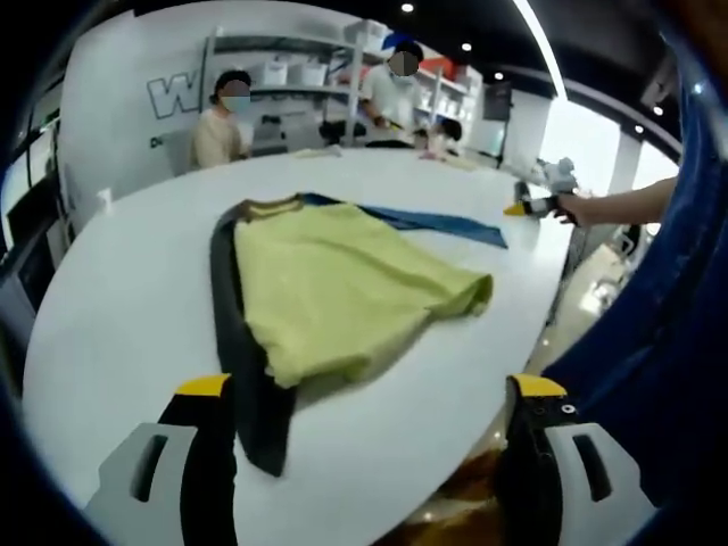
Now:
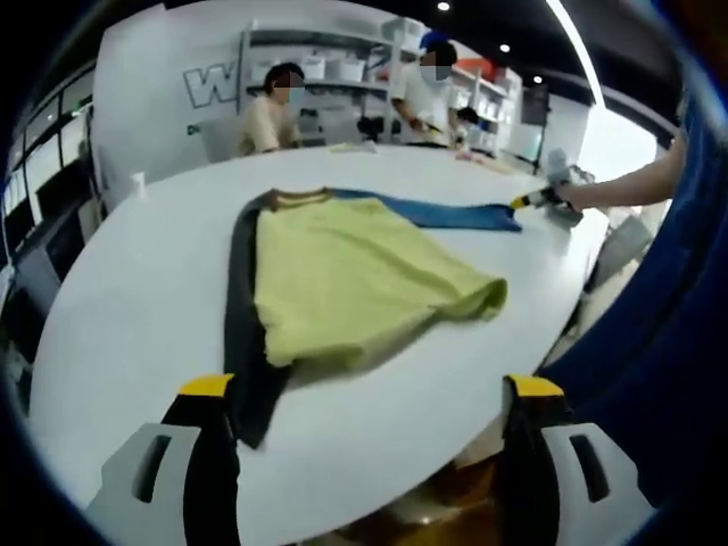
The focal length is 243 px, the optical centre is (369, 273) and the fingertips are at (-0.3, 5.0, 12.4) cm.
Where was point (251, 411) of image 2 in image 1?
[267, 440]
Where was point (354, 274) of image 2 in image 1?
[342, 282]
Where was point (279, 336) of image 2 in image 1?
[280, 355]
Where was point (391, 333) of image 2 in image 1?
[394, 339]
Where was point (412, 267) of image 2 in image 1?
[399, 271]
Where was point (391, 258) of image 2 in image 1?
[377, 263]
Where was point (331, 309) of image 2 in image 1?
[326, 321]
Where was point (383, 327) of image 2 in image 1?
[384, 333]
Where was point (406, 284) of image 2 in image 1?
[397, 288]
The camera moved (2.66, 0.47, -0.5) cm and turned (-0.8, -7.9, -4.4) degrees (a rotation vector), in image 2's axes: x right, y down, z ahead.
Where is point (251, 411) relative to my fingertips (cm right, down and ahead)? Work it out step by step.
Same point in image 1: (267, 440)
Lens distortion: large, but it mostly cancels out here
Without the rotation = (267, 440) rotated by (0.8, 7.9, 4.4) degrees = (294, 420)
Shift in x = 294 − 251 = 43 px
Pixels from centre = 294 − 369 = -75 px
Depth = (focal length × move right − pixels from centre × move ahead) / shift = (243 × 2.66 − (-75) × (-0.5)) / 43 = (646.38 − 37.5) / 43 = 608.88 / 43 = 14.2 cm
Right of the camera ≈ -8.7 cm
Down from the camera ≈ 10.2 cm
From the fingertips = (right, down, depth) − fingertips = (-8.7, 10.2, 14.2) − (-0.3, 5.0, 12.4) = (-8.4, 5.2, 1.8) cm
Between the fingers? no
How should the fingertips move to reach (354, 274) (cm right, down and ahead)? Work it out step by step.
Same point in image 1: (342, 282)
Lens distortion: small
Without the rotation = (342, 282) rotated by (0.8, 7.9, 4.4) degrees = (375, 278)
Shift in x = 375 − 354 = 21 px
Pixels from centre = 375 − 369 = 6 px
Depth = (focal length × move right − pixels from centre × move ahead) / shift = (243 × 2.66 − 6 × (-0.5)) / 21 = (646.38 − (-3)) / 21 = 649.38 / 21 = 30.9 cm
Right of the camera = (x − centre x) × depth / focal length = (354 − 369) × 30.9 / 243 = -1.9 cm
Down from the camera = (y − centre y) × depth / focal length = (274 − 273) × 30.9 / 243 = 0.1 cm
From the fingertips = (right, down, depth) − fingertips = (-1.9, 0.1, 30.9) − (-0.3, 5.0, 12.4) = (-1.6, -4.9, 18.5) cm
Between the fingers? no
